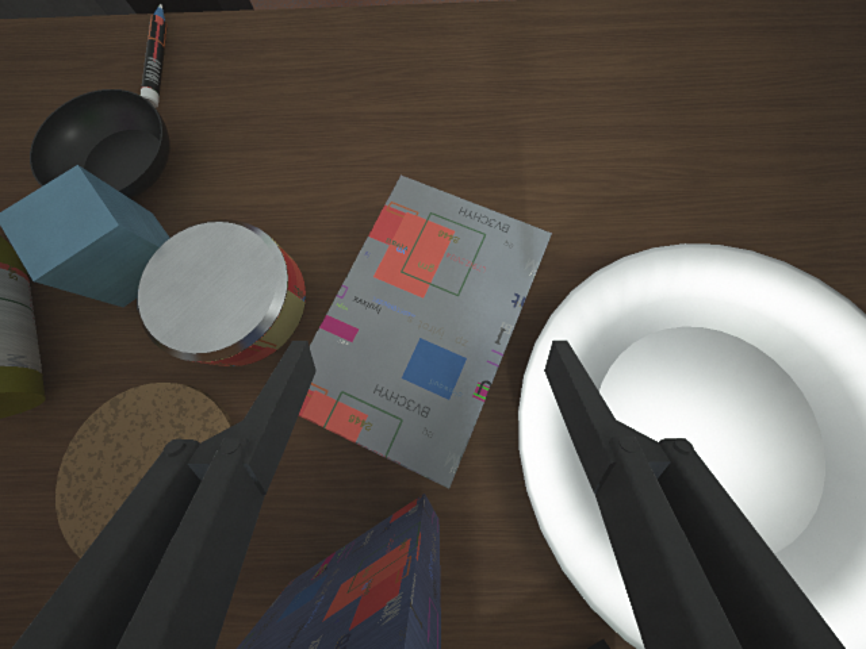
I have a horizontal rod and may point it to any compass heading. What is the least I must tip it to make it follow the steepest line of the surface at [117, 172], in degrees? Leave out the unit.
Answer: 0
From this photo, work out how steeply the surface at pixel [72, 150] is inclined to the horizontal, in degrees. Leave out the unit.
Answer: 43
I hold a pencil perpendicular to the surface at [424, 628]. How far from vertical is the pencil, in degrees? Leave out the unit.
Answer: 90
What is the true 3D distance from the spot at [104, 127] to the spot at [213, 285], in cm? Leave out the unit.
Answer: 18
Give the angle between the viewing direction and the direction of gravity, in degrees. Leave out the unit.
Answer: 13
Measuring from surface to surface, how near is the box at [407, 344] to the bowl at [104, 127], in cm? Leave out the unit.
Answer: 16
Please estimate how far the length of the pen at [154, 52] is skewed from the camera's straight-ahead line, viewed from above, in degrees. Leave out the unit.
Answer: 2
